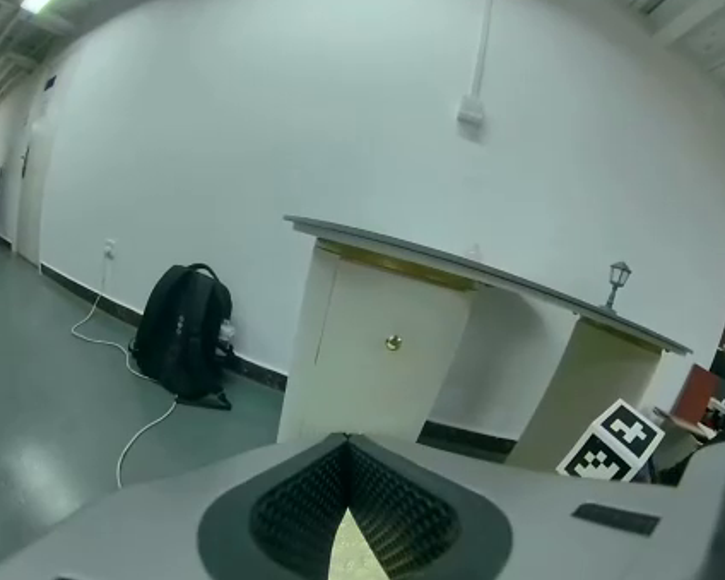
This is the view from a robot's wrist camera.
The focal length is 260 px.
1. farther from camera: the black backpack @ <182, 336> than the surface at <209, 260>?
No.
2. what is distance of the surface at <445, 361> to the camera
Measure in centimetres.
About 52.0 cm.
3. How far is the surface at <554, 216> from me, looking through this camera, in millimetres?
About 859 mm.
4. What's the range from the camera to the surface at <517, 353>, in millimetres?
About 947 mm.
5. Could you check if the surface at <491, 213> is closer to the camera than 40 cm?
No.
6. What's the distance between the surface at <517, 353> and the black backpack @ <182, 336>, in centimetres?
About 134.4 cm.
